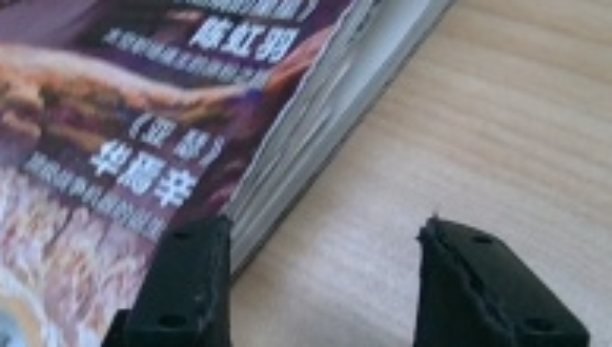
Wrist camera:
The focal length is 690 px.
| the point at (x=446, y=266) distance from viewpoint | 3.4 inches |
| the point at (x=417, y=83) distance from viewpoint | 5.9 inches |
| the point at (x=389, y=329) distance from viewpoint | 4.7 inches |
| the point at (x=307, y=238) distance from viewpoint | 5.1 inches |
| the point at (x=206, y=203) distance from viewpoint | 4.6 inches |
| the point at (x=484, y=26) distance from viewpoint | 6.2 inches |
